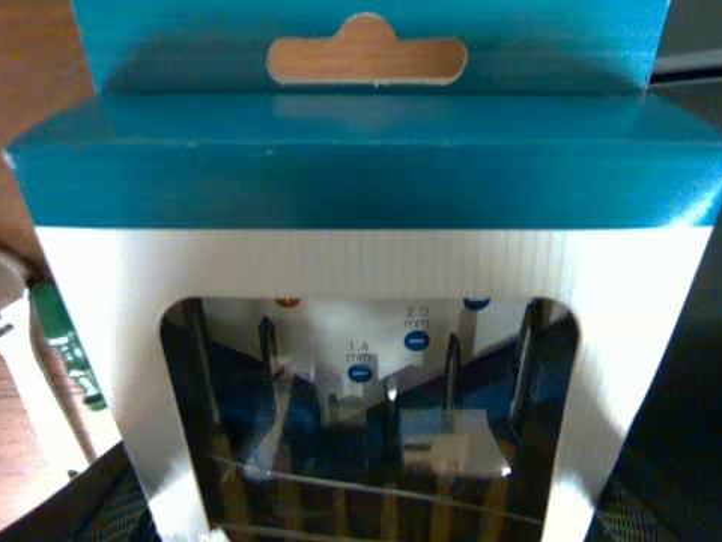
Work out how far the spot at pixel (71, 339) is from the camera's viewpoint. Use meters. About 0.247 m.
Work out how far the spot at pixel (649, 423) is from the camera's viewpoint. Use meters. About 0.266 m.
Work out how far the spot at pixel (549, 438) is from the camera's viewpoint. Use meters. About 0.067 m.
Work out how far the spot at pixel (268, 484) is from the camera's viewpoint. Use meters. About 0.080 m.
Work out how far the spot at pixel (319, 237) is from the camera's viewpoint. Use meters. About 0.055 m.
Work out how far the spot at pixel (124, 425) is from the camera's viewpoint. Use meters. About 0.070 m.
